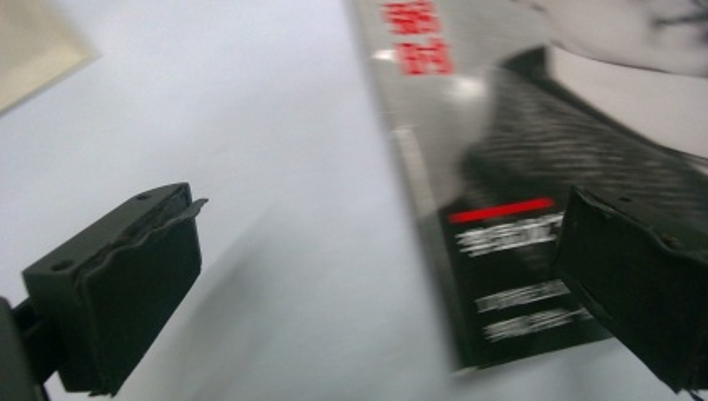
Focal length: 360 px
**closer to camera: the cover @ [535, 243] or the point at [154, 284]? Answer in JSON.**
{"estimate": "point at [154, 284]"}

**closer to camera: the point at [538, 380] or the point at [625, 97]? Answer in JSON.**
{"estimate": "point at [538, 380]"}

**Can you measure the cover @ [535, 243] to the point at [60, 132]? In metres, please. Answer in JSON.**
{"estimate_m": 0.166}

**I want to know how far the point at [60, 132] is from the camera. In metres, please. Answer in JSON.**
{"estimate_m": 0.130}

